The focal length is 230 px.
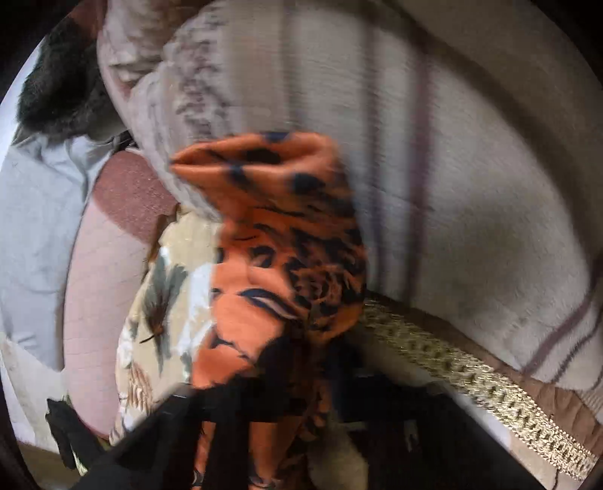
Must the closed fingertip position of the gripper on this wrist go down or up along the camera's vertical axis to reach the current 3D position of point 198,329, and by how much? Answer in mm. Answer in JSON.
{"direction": "down", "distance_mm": 26}

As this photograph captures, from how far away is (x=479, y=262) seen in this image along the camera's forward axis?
0.068 metres

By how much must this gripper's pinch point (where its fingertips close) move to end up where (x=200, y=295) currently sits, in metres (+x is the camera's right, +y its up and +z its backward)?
(-0.107, 0.006, -0.086)

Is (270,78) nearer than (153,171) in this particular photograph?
Yes

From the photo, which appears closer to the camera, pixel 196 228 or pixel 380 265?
pixel 380 265

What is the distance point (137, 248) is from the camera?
0.300 metres

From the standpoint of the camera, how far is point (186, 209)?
0.291 meters

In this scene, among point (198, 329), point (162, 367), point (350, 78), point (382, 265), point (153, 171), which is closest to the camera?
point (350, 78)

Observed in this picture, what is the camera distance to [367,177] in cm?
7.8

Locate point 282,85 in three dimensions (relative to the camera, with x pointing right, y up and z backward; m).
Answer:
(-0.009, 0.069, -0.069)

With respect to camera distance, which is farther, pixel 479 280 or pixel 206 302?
pixel 206 302

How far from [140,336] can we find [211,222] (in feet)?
0.792

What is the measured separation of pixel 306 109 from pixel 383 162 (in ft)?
0.114

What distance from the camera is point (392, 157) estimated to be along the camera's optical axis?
6.8 cm

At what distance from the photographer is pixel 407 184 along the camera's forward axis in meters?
0.071

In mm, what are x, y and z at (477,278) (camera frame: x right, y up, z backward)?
(67, -5, -72)

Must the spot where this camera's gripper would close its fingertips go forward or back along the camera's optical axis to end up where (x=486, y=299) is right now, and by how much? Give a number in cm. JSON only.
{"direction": "back", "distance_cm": 5.5}

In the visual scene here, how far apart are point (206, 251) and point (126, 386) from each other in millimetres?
374

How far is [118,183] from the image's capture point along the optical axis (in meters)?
0.279

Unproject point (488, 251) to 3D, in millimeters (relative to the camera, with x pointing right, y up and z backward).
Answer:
(65, 5, -63)

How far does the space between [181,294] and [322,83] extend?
0.257 meters

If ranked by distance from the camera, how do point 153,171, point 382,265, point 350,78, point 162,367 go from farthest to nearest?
point 153,171 → point 162,367 → point 382,265 → point 350,78

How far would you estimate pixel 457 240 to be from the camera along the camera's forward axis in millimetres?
71

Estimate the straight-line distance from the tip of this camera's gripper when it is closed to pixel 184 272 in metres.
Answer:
0.195

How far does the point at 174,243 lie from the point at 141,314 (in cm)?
13.7

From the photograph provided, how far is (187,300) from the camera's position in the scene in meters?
0.233

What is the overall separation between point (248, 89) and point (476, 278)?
122 mm
